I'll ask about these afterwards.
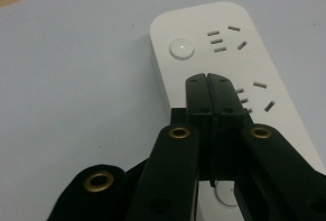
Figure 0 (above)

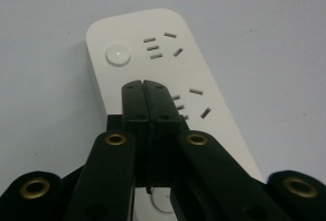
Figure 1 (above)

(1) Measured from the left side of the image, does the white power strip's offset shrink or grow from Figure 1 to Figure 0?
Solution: grow
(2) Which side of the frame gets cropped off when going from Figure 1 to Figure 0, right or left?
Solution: right
